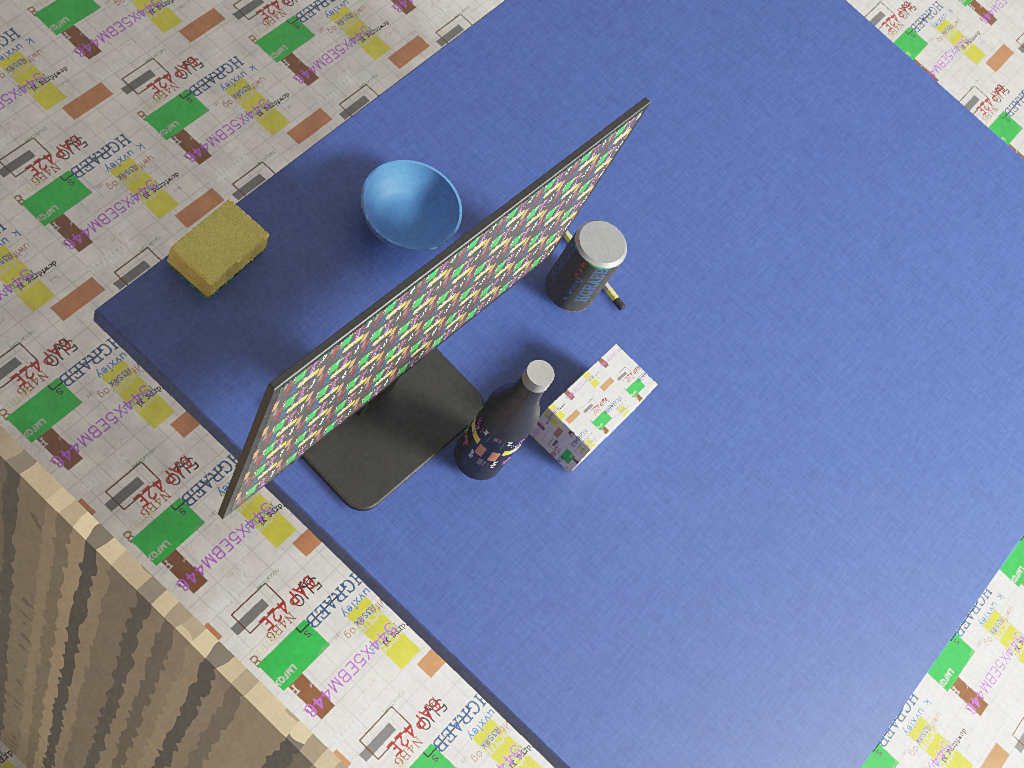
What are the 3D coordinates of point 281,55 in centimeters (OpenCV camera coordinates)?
(-46.3, -66.0, 309.1)

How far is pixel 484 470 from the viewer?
1.76 m

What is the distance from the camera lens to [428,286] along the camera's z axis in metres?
1.44

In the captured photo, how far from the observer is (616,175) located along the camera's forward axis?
80.16 inches

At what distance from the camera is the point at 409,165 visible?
189.7 cm

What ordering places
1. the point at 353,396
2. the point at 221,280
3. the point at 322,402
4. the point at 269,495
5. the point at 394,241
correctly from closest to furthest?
the point at 322,402, the point at 353,396, the point at 221,280, the point at 394,241, the point at 269,495

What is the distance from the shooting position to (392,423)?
5.815 feet

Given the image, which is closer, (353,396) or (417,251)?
(353,396)

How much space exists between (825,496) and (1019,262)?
0.53 metres

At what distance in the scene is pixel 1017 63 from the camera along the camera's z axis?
3.74 m

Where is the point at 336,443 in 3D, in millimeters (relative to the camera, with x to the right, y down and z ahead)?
(-199, 67, 1741)

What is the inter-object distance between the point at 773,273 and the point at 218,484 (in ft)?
3.63

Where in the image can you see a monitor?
(401,339)

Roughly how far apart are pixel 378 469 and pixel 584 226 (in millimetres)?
382

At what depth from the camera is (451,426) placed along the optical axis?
1.79 metres

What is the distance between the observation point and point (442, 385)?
1.81 meters

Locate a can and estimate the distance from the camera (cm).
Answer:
(585, 265), 182.6 cm

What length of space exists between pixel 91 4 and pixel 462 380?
1.59 metres

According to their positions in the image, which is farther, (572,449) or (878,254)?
(878,254)
